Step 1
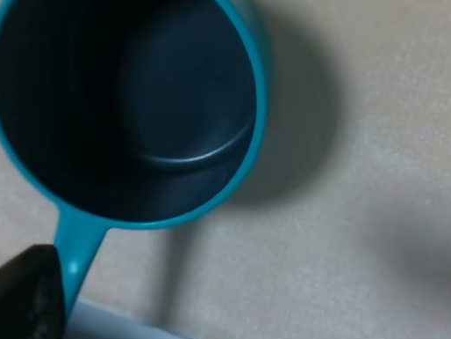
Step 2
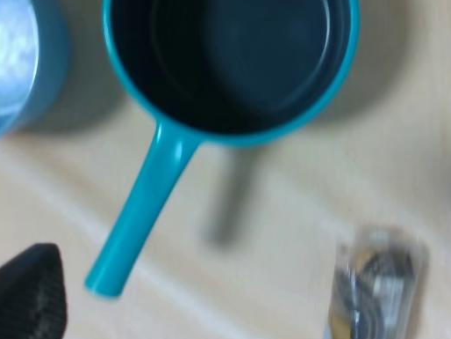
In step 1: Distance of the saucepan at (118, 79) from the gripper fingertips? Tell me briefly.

About 17.5 cm.

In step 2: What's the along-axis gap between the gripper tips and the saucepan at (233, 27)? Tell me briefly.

Approx. 19.8 cm.

